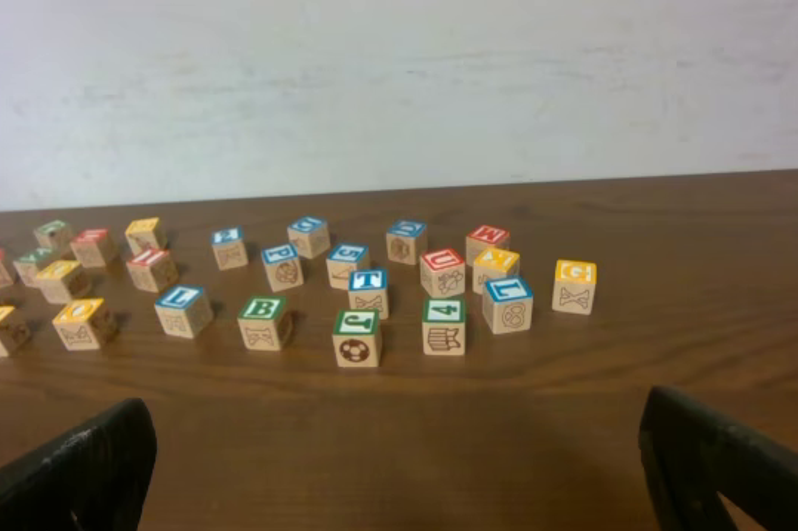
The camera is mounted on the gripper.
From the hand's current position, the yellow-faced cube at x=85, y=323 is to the left.
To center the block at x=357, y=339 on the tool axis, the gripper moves 22 mm to the left and 116 mm down.
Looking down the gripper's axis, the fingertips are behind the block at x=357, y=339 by 211 mm.
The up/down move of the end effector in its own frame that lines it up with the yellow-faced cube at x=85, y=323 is 127 mm down.
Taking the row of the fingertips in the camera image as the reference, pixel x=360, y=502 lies below it.
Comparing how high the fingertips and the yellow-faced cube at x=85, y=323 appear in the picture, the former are lower.
